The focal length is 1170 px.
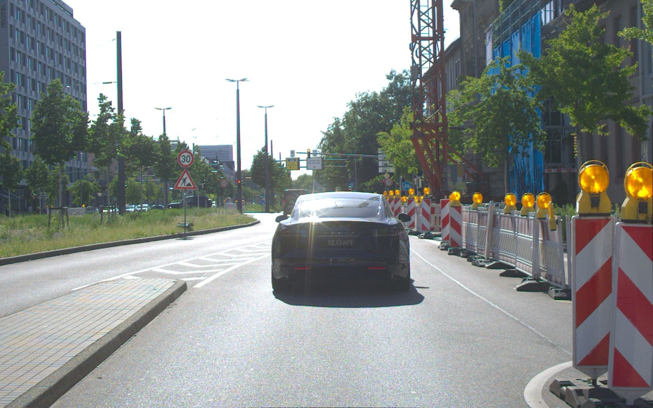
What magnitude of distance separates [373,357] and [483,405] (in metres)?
2.32

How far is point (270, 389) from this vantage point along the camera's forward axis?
28.3 feet

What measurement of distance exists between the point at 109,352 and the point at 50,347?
1.90ft

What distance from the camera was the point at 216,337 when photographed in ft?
38.0

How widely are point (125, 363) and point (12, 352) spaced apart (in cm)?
95

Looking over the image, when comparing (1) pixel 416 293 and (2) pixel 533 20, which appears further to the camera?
(2) pixel 533 20

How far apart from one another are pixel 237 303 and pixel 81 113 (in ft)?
96.6

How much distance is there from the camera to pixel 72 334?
10901 millimetres

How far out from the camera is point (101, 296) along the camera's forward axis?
14751 millimetres

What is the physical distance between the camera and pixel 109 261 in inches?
933

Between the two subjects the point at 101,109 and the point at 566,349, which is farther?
the point at 101,109

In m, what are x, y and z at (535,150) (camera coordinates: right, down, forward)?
(7.87, -1.82, 43.46)

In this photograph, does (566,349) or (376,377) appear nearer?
(376,377)

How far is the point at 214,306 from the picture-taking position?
48.0 ft

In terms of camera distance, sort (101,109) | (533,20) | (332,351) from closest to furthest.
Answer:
(332,351), (101,109), (533,20)

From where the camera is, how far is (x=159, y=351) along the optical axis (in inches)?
421

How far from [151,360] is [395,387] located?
2.44 metres

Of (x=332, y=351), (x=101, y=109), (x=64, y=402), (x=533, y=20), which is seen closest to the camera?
(x=64, y=402)

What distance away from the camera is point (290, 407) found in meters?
8.04

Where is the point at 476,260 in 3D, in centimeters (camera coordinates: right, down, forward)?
(312, 124, 2387)

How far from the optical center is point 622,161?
1677 inches

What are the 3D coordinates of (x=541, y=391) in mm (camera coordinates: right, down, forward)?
(1601, 1406, 8605)

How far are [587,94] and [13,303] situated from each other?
766 inches
